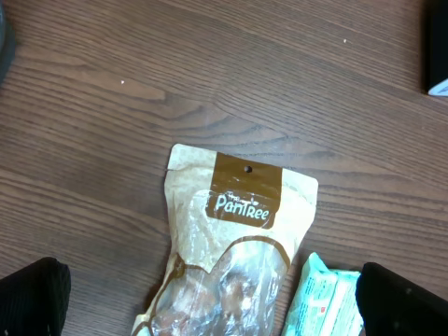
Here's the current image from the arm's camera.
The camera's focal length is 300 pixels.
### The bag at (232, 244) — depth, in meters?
around 0.281m

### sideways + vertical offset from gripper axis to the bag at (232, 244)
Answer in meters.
right: 0.021m, then down: 0.114m

